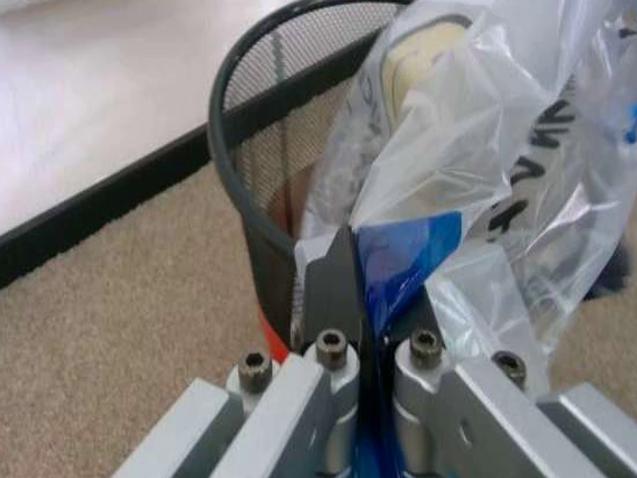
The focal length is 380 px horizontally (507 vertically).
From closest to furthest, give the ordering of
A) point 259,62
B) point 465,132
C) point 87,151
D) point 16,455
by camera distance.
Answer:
point 465,132 → point 259,62 → point 16,455 → point 87,151

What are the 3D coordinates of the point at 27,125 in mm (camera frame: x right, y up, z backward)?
(-306, 90, -399)

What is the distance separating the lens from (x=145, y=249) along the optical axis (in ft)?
1.590

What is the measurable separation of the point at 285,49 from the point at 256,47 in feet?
0.110

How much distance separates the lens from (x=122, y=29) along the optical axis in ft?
1.386

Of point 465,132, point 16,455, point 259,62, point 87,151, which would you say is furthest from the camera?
point 87,151

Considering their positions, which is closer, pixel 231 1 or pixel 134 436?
pixel 134 436

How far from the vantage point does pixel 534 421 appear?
0.217ft

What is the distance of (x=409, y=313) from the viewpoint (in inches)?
4.05

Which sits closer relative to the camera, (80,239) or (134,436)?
(134,436)

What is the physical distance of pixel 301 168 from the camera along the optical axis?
1.177 ft

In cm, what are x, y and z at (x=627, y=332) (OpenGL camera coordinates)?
(38.8, -8.8, -46.6)

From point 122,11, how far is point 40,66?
0.093 meters

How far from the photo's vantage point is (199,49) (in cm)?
49.4

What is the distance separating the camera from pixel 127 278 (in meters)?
0.461

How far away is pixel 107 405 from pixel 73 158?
0.219m

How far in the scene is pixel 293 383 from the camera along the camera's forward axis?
75 millimetres

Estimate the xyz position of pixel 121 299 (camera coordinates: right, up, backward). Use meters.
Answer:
(-0.233, -0.054, -0.447)

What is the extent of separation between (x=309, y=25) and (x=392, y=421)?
255mm

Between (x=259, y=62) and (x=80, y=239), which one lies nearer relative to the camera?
(x=259, y=62)

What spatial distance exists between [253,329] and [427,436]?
14.41 inches

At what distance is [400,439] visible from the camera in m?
0.094

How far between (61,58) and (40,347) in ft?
0.764
